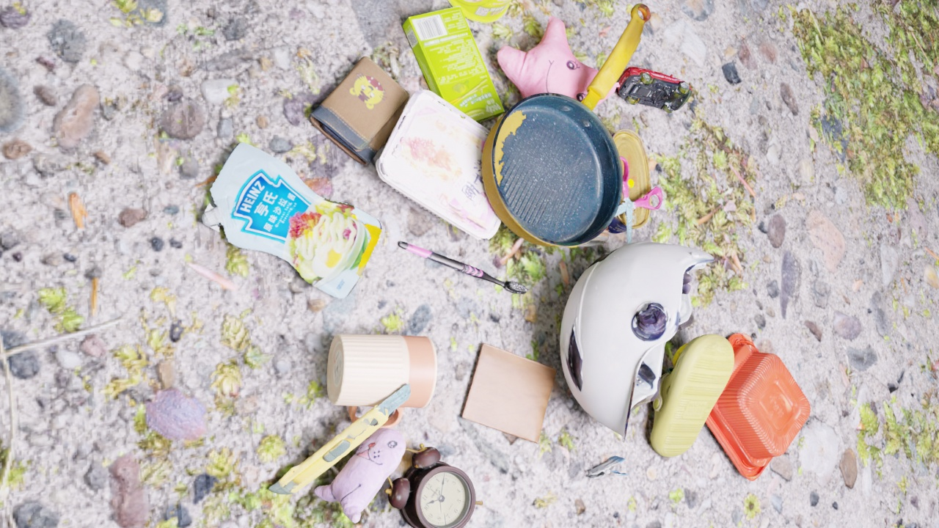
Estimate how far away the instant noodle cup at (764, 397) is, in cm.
101.9
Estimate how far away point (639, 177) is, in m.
0.960
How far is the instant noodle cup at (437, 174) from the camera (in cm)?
85.1
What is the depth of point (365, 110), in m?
0.814
